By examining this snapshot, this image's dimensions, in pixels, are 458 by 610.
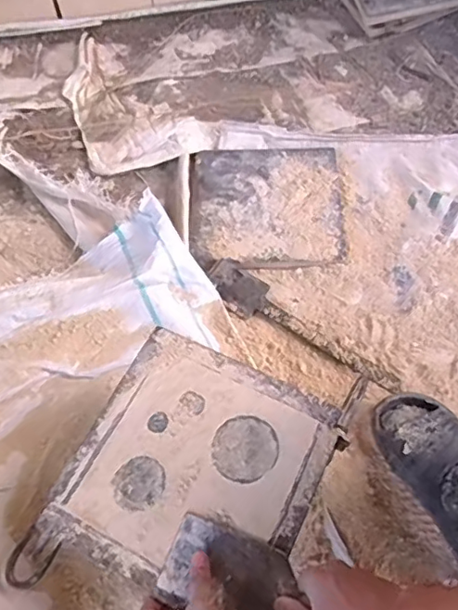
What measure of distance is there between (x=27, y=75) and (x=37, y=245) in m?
0.422

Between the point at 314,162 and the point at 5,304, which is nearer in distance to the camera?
the point at 5,304

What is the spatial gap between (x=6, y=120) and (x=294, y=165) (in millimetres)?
546

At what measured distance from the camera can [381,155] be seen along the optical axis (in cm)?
96.3

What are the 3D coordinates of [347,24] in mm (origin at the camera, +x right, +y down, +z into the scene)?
(251, -594, 1139)

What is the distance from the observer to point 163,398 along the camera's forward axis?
2.055 feet

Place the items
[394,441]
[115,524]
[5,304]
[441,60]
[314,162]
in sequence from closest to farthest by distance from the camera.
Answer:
1. [115,524]
2. [394,441]
3. [5,304]
4. [314,162]
5. [441,60]

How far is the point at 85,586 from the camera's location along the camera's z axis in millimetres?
629

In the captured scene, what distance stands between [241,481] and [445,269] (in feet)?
1.547

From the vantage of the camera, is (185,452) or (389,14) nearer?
(185,452)

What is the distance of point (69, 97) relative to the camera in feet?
3.504

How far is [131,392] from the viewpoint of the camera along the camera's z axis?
631 millimetres

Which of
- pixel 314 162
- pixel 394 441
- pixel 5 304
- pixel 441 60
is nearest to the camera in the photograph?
pixel 394 441

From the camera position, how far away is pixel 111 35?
1.170 metres

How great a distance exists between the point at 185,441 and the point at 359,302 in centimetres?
36.1

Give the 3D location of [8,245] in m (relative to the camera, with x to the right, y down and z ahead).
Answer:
(-0.358, -0.098, 0.912)

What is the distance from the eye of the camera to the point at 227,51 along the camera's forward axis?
3.764ft

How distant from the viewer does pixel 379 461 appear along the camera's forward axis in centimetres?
69.5

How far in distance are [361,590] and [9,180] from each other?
83.1 cm

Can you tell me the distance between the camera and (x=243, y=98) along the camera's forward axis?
3.477 ft

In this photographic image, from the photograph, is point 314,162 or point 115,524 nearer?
point 115,524

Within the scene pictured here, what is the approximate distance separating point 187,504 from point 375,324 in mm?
389

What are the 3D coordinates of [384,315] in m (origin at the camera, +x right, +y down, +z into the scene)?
(0.231, 0.016, 0.803)
